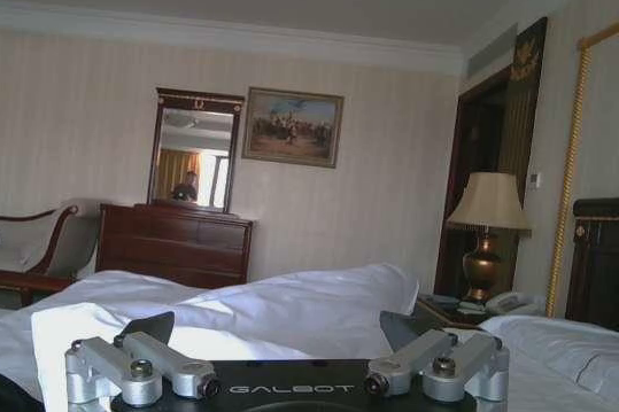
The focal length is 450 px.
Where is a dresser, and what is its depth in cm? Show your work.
Position in the image: (196, 248)
Endpoints: (99, 235), (248, 253)
Apparent size = sqrt((248 - 99)^2 + (253 - 235)^2) = 150 px
True size ≈ 110.1 cm
Depth = focal length * true size / apparent size = 450 * 110.1 / 150 = 330.3 cm
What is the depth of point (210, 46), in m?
3.707
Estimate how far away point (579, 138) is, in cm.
208.4
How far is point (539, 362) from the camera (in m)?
1.430
